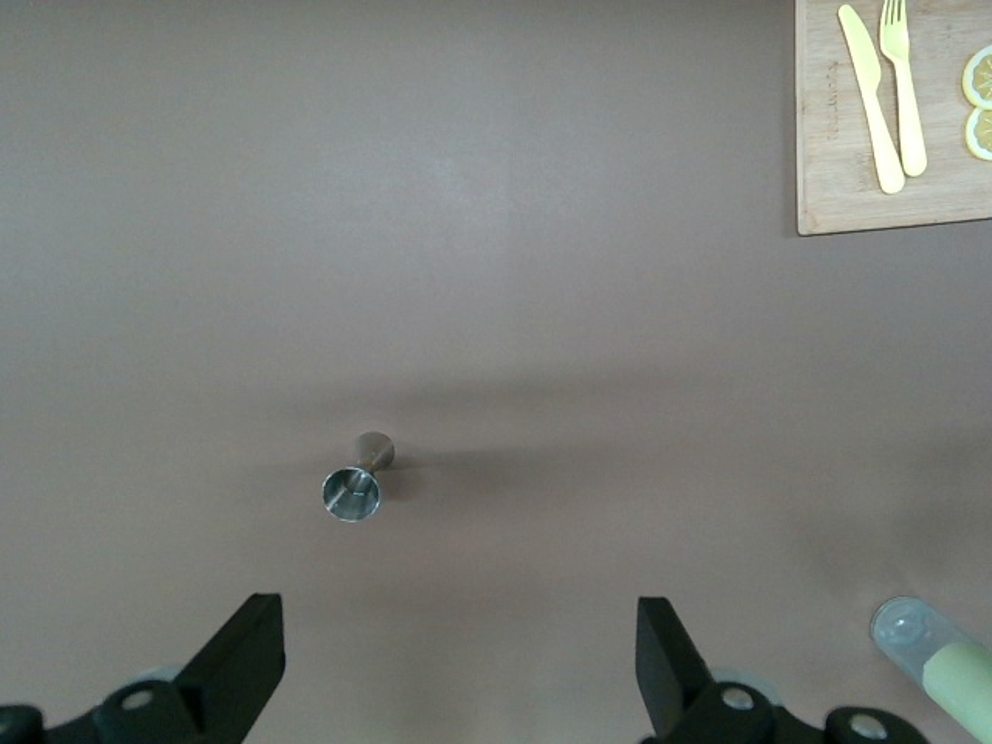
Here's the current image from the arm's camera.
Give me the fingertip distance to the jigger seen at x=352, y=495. 36.7 cm
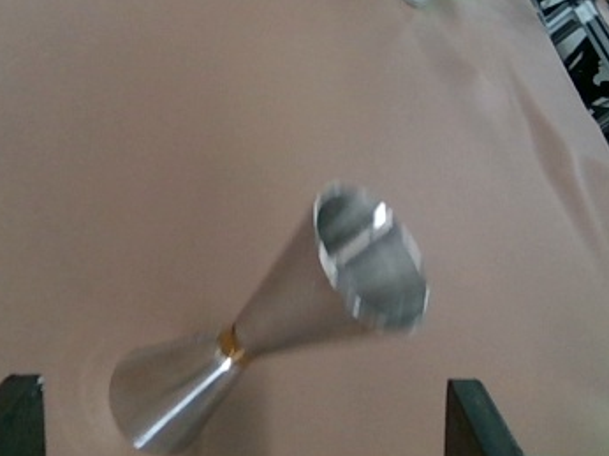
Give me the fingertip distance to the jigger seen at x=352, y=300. 4.2 cm
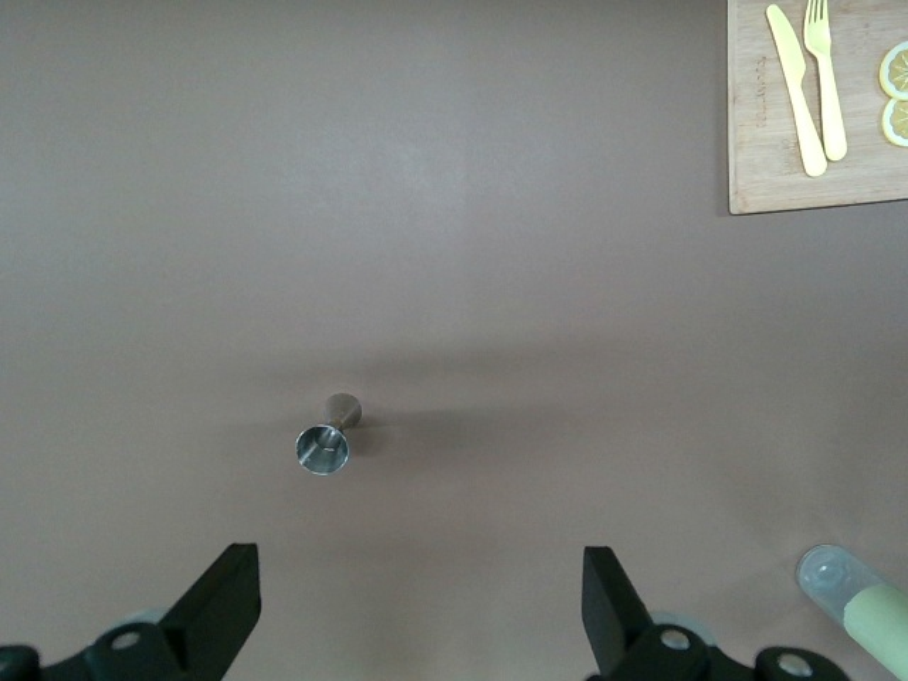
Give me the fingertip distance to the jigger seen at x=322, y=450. 36.8 cm
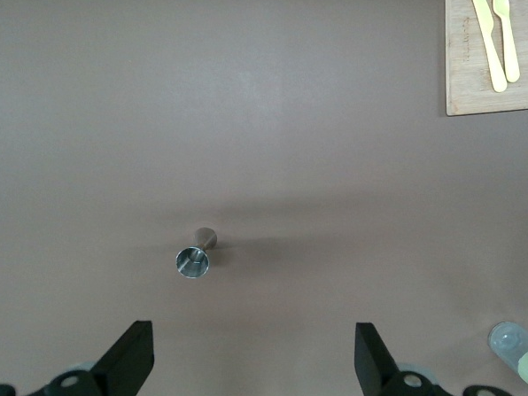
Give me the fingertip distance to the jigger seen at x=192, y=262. 36.9 cm
